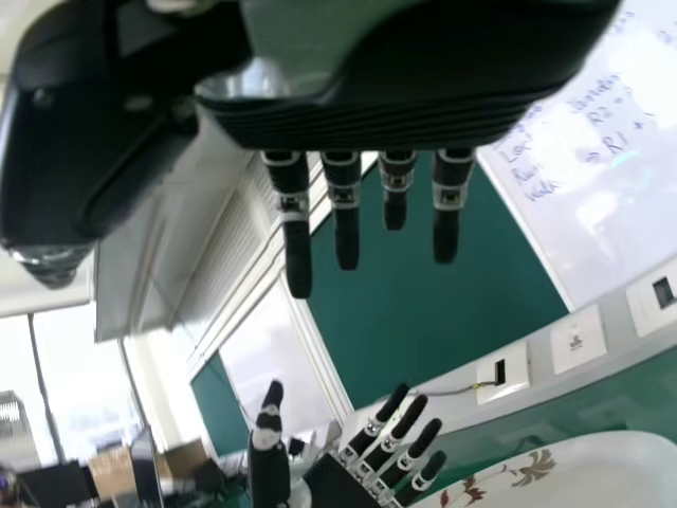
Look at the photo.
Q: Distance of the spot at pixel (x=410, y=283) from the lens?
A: Roughly 27.2 in from the viewpoint.
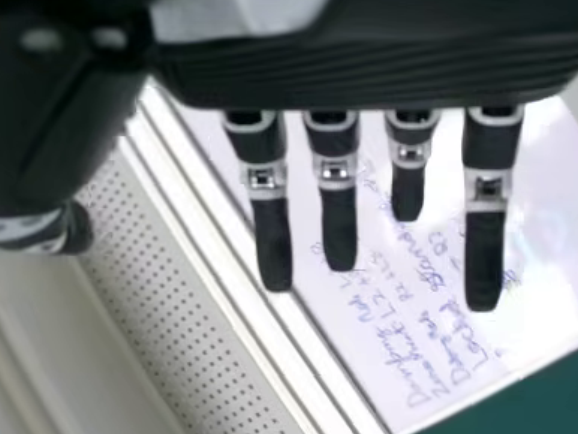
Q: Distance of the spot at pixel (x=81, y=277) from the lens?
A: Roughly 34.7 in from the viewpoint.
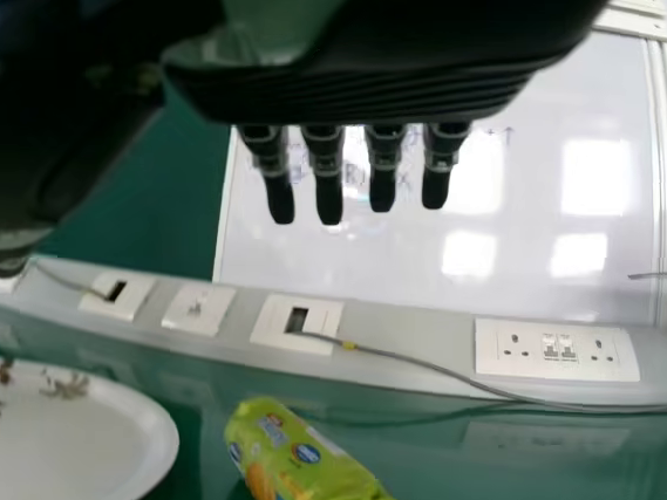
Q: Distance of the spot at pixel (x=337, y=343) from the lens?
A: Roughly 20.1 in from the viewpoint.
